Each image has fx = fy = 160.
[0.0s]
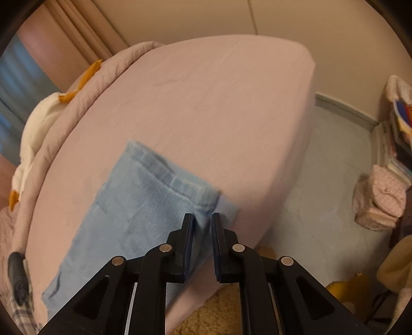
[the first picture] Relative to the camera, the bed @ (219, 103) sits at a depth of 0.18 meters.
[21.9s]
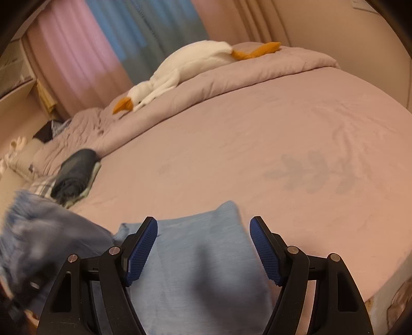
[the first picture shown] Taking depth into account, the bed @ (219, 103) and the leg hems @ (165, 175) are 0.11 meters apart.
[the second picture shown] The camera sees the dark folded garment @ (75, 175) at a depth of 0.42 meters.
